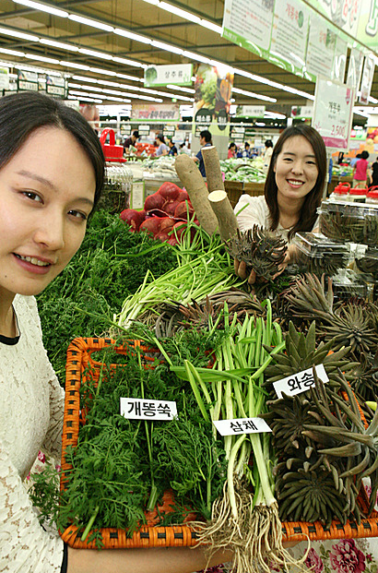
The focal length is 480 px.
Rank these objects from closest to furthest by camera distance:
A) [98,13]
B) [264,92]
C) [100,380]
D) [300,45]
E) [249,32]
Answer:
[100,380], [249,32], [300,45], [98,13], [264,92]

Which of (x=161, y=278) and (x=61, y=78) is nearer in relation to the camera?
(x=161, y=278)

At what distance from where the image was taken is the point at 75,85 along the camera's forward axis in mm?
24913

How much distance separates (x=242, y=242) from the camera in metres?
1.69

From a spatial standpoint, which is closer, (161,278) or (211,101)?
(161,278)

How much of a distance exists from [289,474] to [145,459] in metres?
0.30

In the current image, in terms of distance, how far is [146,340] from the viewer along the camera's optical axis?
49.1 inches

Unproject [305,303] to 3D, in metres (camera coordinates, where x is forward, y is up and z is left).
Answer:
(1.41, -0.05, -0.34)

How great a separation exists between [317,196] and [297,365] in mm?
1964

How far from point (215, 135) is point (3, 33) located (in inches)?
376

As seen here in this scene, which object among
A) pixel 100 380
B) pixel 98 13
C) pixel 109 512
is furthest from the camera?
pixel 98 13

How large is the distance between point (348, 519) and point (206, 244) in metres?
1.38

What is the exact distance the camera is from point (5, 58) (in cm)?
2065

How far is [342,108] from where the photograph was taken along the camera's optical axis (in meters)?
5.14

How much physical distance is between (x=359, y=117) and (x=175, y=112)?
16.3m

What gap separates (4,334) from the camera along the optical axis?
1.10m

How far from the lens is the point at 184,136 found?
14733 millimetres

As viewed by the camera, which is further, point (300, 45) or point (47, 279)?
point (300, 45)

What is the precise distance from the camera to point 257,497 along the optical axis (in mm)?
949

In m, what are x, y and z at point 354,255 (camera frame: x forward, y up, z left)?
(1.75, 0.11, -0.60)

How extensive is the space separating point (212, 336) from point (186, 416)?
24cm

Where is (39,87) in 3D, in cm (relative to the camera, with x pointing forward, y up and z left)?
(1129, 462, 349)

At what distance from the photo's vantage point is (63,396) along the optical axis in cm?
145
